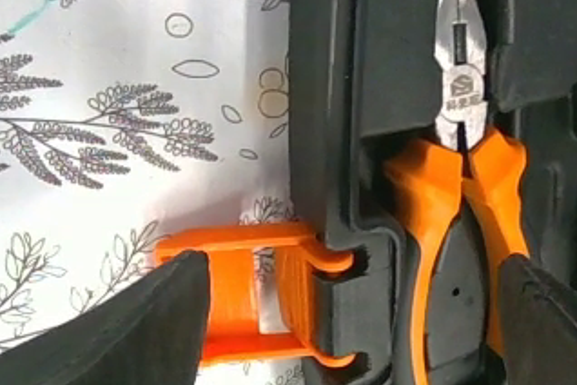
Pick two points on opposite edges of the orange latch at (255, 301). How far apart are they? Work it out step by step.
True size ≈ 3.7 cm
Edge pixels: (254, 360), (258, 223)
Size in pixels = √((258 - 254)² + (360 - 223)²) = 137 px
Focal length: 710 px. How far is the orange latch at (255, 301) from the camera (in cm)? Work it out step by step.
Depth = focal length × true size / size in pixels = 710 × 3.7 / 137 = 19.2 cm
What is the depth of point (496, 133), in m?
0.193
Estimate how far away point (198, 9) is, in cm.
16.6
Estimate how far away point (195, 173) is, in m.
0.178
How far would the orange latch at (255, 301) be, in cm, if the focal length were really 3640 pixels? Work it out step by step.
Depth = focal length × true size / size in pixels = 3640 × 3.7 / 137 = 98.3 cm
